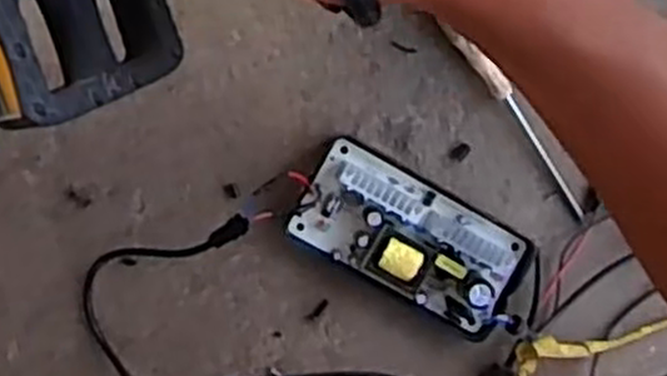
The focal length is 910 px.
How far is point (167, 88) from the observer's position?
0.66 meters

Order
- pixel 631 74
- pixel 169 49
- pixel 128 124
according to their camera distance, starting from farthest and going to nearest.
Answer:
pixel 128 124, pixel 169 49, pixel 631 74

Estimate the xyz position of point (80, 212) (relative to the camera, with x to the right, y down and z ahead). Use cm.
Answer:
(-18.3, 1.8, 66.6)

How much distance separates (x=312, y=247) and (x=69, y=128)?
0.635ft

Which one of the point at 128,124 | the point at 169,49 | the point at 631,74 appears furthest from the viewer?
the point at 128,124

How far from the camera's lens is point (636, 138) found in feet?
1.03

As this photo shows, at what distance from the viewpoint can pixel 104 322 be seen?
0.67 meters

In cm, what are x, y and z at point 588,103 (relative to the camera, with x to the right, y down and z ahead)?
(8.7, -2.9, 30.9)

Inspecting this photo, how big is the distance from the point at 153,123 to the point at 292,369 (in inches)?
8.11

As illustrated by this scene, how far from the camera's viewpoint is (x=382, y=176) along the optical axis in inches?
26.16

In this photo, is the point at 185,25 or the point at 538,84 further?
the point at 185,25

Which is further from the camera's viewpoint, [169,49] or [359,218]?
[359,218]

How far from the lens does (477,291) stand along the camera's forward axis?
0.64 meters

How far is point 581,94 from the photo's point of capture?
308mm

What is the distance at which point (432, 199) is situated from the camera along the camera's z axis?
668 mm

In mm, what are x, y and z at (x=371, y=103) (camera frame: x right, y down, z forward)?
(28, -62, 672)

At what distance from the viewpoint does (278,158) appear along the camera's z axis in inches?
26.18

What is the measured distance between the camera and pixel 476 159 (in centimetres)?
68.1

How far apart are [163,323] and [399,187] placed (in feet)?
0.65

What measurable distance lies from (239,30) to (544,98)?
0.39 m

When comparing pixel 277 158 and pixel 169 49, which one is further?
pixel 277 158

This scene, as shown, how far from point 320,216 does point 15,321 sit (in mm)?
233

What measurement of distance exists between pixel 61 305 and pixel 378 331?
23.2 centimetres
